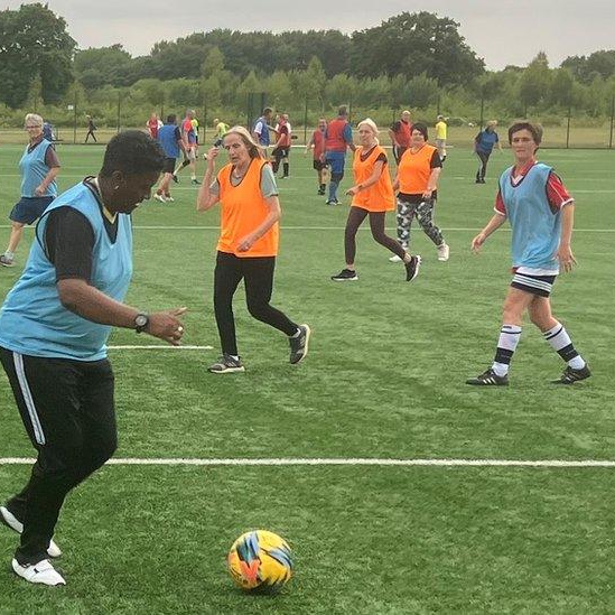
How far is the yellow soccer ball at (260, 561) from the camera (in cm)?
556.6
